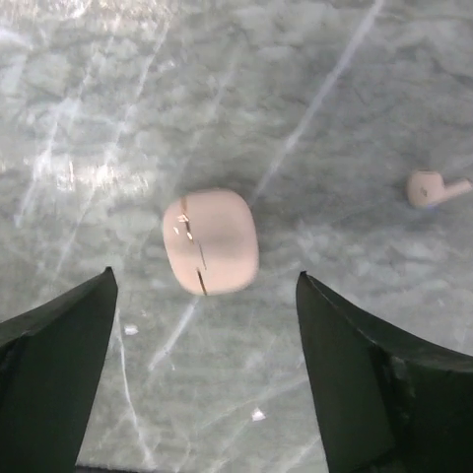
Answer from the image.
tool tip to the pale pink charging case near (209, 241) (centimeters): 4
